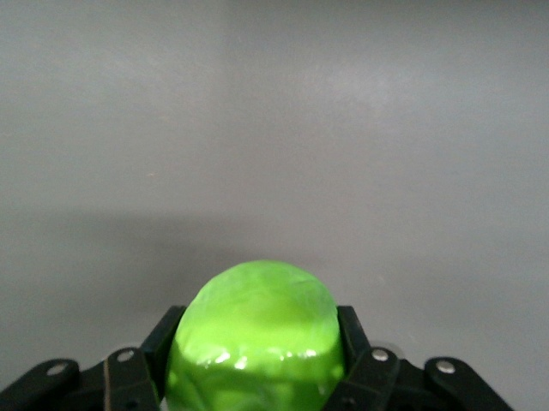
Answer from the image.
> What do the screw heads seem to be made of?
metal
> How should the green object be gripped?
Grip it evenly from both sides, as its smooth, rounded surface could slip.
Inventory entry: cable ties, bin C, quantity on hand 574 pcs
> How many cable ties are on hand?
574 pcs
> How far is pixel column 467, row 240 from me, looking through this camera? (in inches)
14.9
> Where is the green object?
between the black gripper fingers
> Work out how far pixel column 123, row 308 is from the apple seen at column 253, row 338. (in inches)
13.4
> Pixel column 268, row 250 vs the apple seen at column 253, row 338: is the first one farther from the camera? Answer yes or no.
yes
